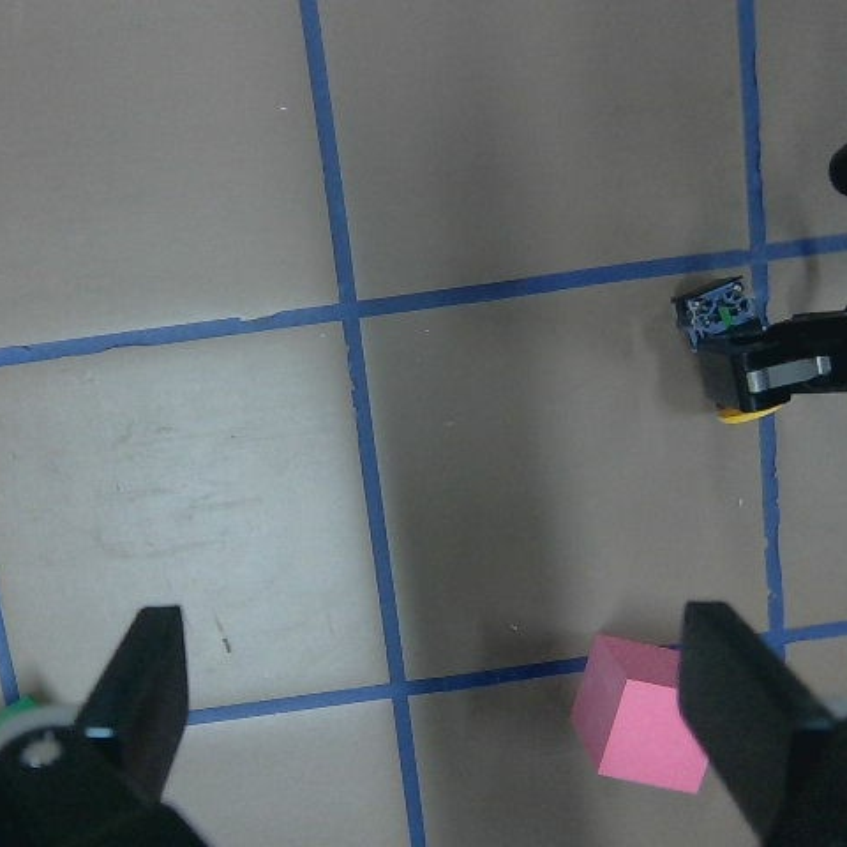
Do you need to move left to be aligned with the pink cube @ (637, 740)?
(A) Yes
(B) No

B

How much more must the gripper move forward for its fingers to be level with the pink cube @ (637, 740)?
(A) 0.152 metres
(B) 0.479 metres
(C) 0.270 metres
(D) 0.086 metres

C

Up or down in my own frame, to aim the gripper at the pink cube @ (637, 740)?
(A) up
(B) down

B

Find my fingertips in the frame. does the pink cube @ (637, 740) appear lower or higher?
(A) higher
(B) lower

B

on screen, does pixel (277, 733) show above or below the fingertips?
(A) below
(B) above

A

